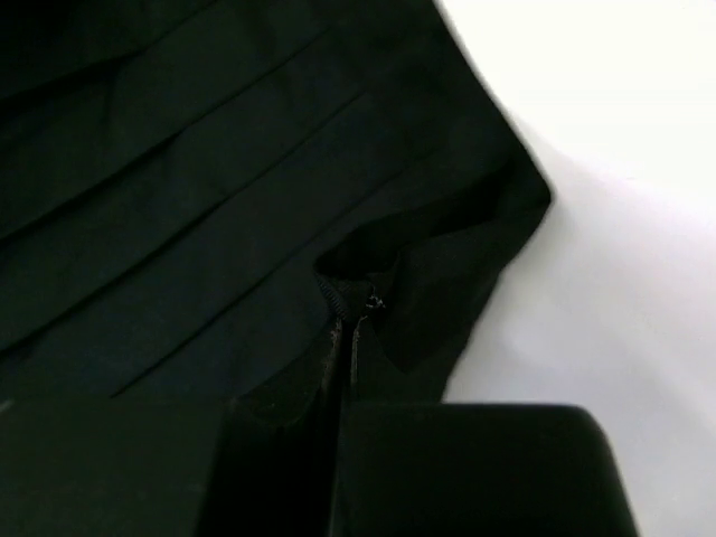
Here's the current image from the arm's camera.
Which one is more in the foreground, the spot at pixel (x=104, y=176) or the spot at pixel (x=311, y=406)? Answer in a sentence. That's the spot at pixel (x=311, y=406).
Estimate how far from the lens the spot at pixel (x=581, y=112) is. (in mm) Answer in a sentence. The camera is 206 mm from the spot at pixel (x=581, y=112).
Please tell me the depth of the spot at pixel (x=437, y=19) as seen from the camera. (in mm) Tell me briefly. Approximately 216 mm.
